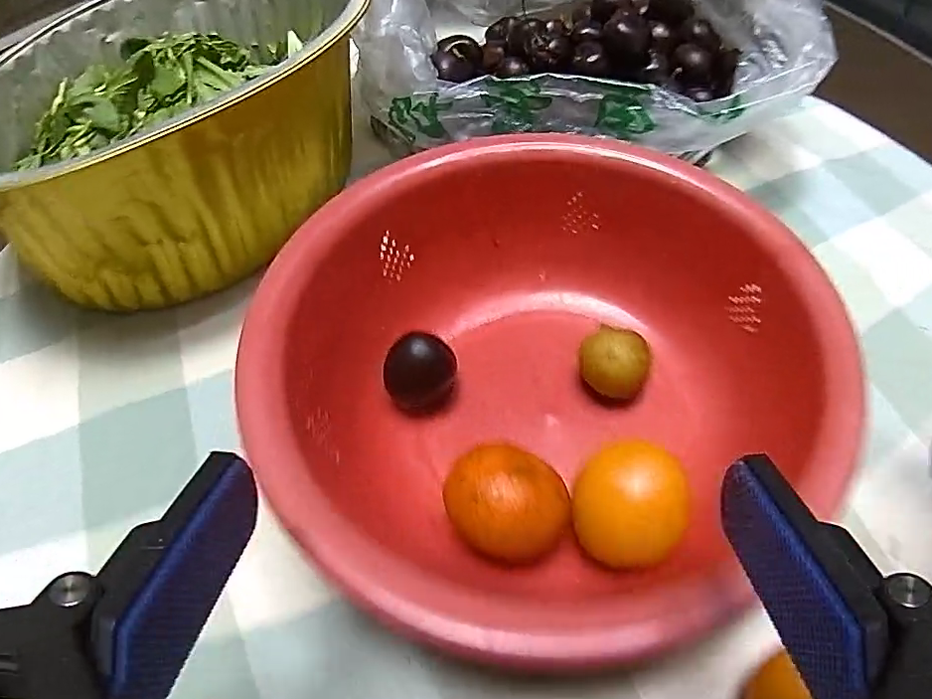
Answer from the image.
Held up at the same distance, which would hide a smaller area of the wall behind it, the yellow foil tub at (166, 217) or the orange at (630, 490)?
A: the orange
B: the yellow foil tub
A: the orange

If the picture were flipped upside down, would the orange at (630, 490) be below the dark cherry at (419, 365)?
A: no
B: yes
A: no

From the camera's view, is the claim 'the dark cherry at (419, 365) is not right of the orange at (630, 490)' mistaken?
A: yes
B: no
B: no

If every pixel's x were replaced by width minus x, which side would the orange at (630, 490) land on, right or left?
A: left
B: right
A: left

Which side of the photo is the yellow foil tub at (166, 217) not on, left or right?
A: right
B: left
A: right

If y counts upward from the bottom of the image, does min(y of the orange at (630, 490), y of the dark cherry at (419, 365)) equal the y of the orange at (630, 490)?
A: yes
B: no
A: yes

